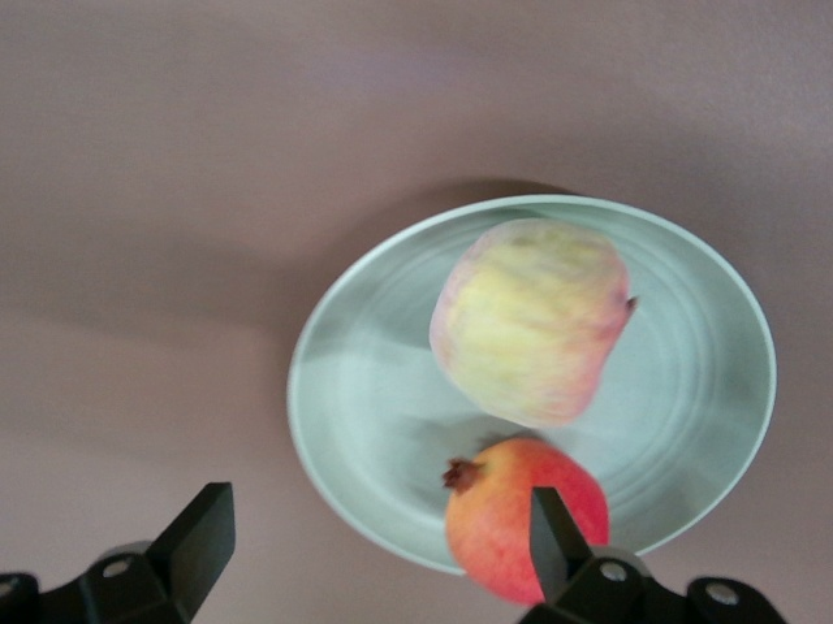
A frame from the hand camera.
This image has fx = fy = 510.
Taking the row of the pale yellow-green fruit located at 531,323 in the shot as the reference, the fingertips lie below it.
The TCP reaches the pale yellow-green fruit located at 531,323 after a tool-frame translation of 4.9 cm to the right, 5.5 cm up and 1.4 cm forward.
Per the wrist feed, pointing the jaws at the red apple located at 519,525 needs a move down.
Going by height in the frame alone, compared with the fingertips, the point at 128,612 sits lower.
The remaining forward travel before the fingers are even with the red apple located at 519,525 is 5.6 cm.
